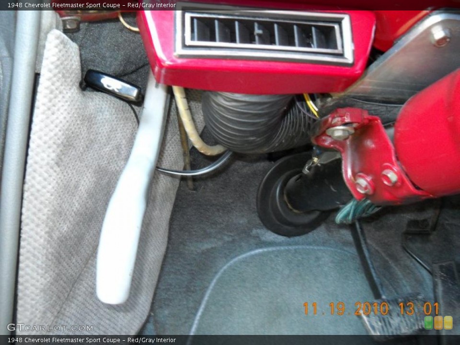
Q: Is the corrugated flexible hose small enough across to fit a 9cm opening? Return a boolean.
A: true
Q: Give me the depth of the corrugated flexible hose. No need to be exact.
A: Roughly 54cm.
Q: How far does the metal bolt at (x=340, y=132) sit from the corrugated flexible hose at (x=255, y=121)? No need to be exact.
A: It's about 8cm.
